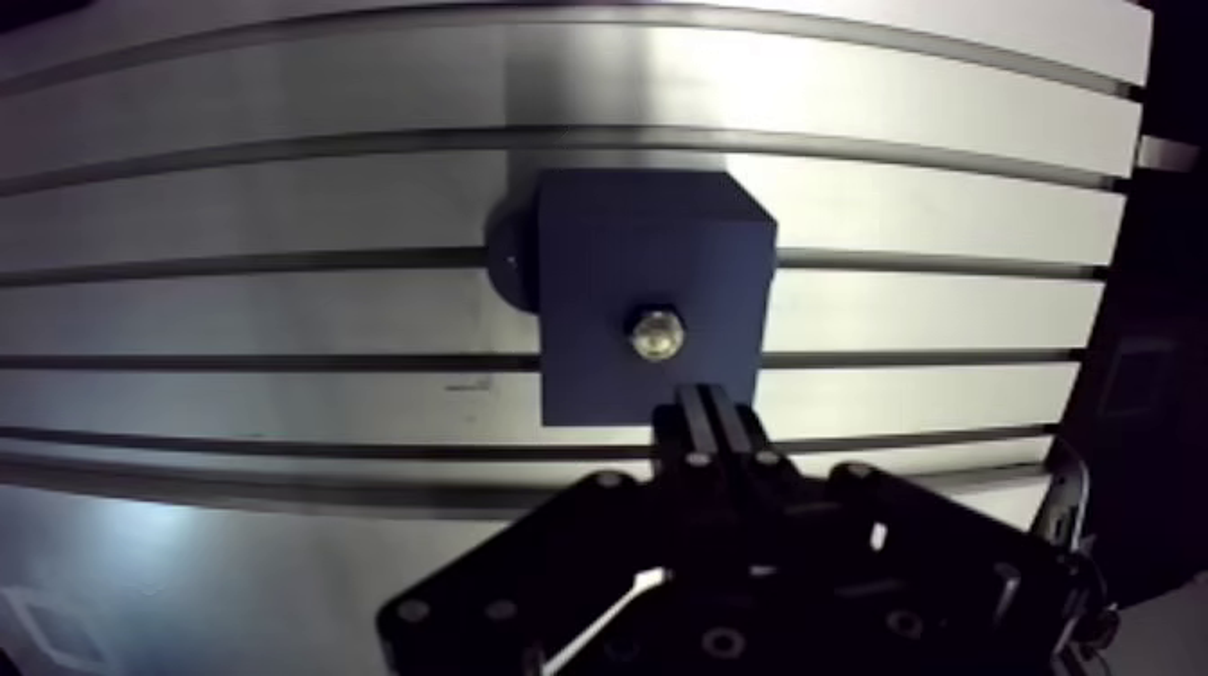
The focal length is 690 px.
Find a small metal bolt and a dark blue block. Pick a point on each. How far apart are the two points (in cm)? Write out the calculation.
Small metal bolt: pixel (657, 335), depth ≈ 21.8 cm
Dark blue block: pixel (657, 238), depth ≈ 20.9 cm
Offset in the image plane ≈ 3.0 cm
Depth offset = 21.8 - 20.9 = 0.9 cm
Distance = sqrt(offset in the image plane^2 + depth offset^2) = sqrt(3.0^2 + 0.9^2) = 3.1 cm
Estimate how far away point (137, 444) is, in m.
0.325
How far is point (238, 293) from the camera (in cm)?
28.5
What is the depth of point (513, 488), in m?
0.341
